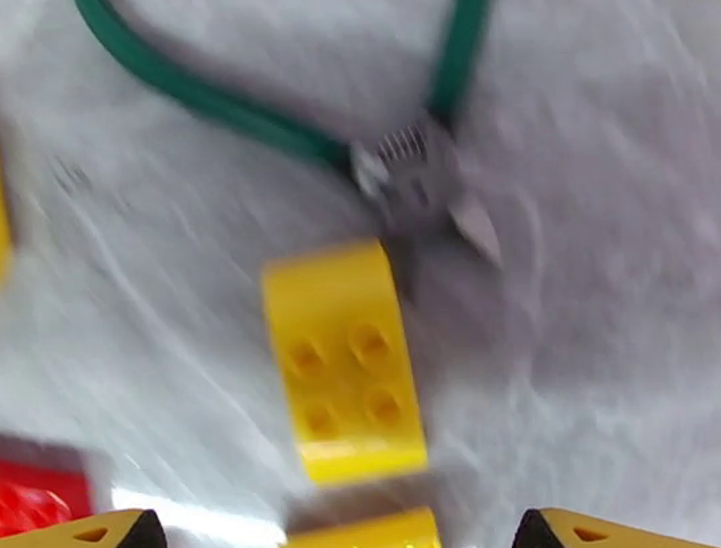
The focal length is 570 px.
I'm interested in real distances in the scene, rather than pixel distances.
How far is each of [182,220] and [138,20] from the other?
0.065 meters

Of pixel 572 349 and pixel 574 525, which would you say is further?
pixel 572 349

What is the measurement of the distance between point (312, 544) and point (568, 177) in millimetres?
127

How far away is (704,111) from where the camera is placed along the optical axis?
15.1cm

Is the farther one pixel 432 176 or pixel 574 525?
pixel 432 176

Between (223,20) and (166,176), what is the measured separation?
49 mm

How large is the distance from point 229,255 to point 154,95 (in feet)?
0.174

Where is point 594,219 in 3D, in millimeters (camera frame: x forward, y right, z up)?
(153, 68, 15)

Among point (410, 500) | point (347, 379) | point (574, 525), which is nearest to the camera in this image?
point (574, 525)

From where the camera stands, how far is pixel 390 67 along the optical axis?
0.498 feet

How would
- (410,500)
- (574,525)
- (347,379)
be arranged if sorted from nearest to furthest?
(574,525)
(347,379)
(410,500)

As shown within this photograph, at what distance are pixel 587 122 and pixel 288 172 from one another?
0.088m

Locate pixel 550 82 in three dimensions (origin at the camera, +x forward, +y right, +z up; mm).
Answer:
(151, 56, 55)

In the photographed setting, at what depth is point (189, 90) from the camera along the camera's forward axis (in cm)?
14.3

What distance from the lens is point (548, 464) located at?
0.157 meters

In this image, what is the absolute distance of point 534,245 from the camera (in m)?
0.154

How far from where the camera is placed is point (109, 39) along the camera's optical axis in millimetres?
144

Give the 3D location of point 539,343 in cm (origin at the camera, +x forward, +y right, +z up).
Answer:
(15.5, 5.1, -2.0)

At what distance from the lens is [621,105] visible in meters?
0.151

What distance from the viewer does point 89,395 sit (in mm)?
158

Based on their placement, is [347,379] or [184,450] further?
[184,450]

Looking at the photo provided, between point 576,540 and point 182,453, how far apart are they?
0.393ft

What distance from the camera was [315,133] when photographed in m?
0.145
